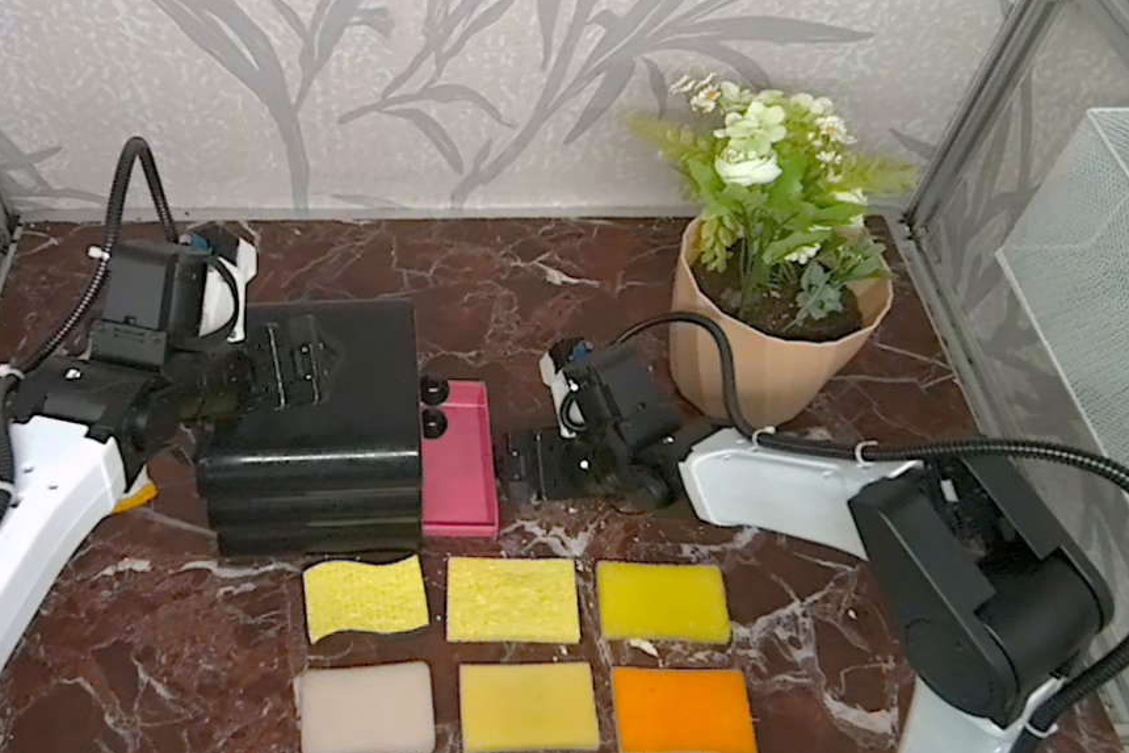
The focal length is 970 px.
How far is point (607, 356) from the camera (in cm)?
78.1
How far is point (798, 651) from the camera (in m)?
0.88
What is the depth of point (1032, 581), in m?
0.51
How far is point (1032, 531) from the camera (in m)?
0.52
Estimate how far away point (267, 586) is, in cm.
92.3
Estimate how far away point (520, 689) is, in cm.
84.3
